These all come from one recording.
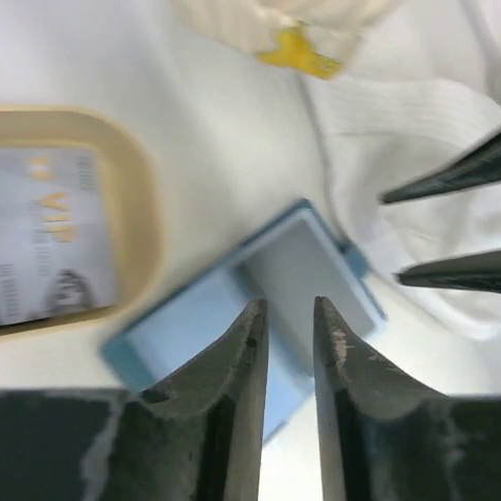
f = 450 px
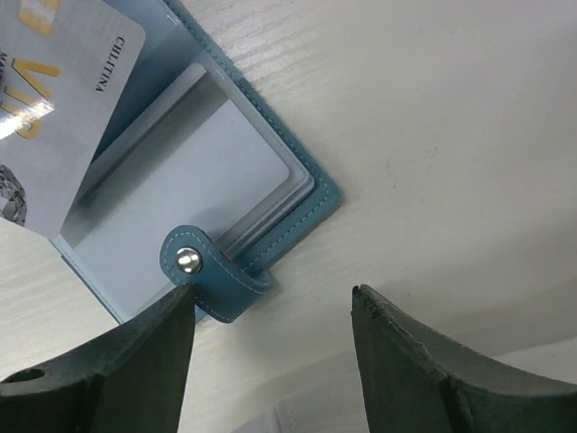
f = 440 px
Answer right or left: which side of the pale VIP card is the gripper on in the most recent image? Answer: Right
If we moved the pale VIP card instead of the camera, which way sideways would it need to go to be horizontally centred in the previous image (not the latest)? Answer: Right
